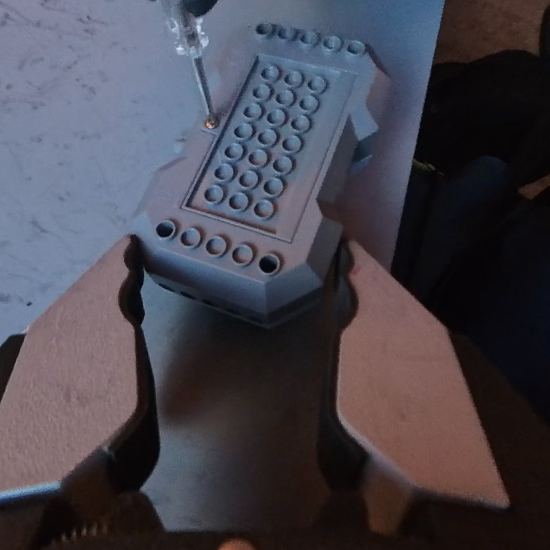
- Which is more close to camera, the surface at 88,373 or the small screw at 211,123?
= surface at 88,373
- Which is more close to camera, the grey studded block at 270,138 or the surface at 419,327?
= surface at 419,327
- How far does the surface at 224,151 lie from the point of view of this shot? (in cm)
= 12.9
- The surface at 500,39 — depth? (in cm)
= 117.9
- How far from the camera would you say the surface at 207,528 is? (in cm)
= 13.5
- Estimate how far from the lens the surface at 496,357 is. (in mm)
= 201
